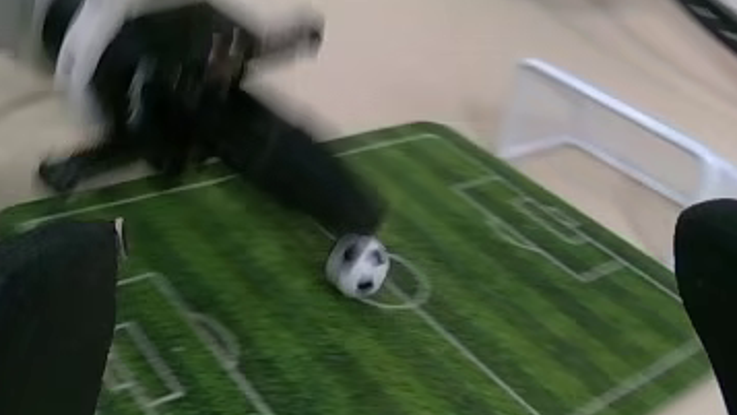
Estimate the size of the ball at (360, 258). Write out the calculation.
Actual span ≈ 2.2 cm
Endpoints: (347, 296), (368, 235)
Apparent span = √((368 - 347)² + (296 - 235)²) = 65 px
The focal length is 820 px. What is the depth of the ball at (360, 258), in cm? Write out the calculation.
Depth = focal length · actual span / apparent span = 820 · 2.2 / 65 = 27.8 cm
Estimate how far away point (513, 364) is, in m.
0.274
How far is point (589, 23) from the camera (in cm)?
63.1
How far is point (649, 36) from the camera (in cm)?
62.8
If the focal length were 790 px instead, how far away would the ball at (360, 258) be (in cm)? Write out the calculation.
Depth = focal length · actual span / apparent span = 790 · 2.2 / 65 = 26.7 cm
